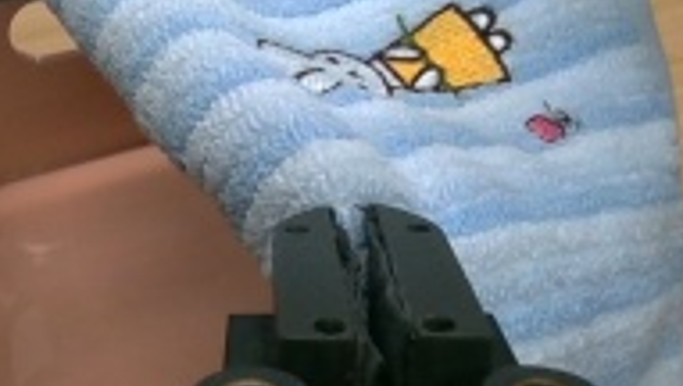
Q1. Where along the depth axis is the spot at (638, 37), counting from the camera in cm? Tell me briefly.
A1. Around 18 centimetres.

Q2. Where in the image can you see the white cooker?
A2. I can't answer that: there isn't a white cooker in the photo.

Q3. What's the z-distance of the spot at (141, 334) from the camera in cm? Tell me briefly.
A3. That's 26 centimetres.

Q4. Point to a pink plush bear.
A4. I don't see a pink plush bear.

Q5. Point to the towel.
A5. (409, 33)

